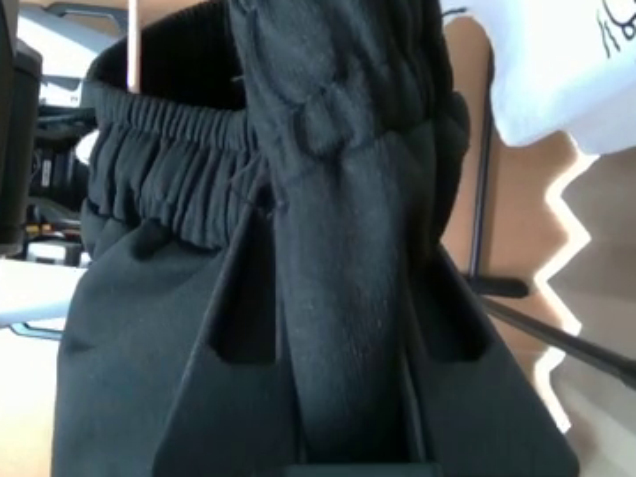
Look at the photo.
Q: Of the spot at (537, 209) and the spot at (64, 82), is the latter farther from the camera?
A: nope
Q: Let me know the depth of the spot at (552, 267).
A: 1192 mm
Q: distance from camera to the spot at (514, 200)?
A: 1178 mm
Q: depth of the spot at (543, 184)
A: 1179 mm
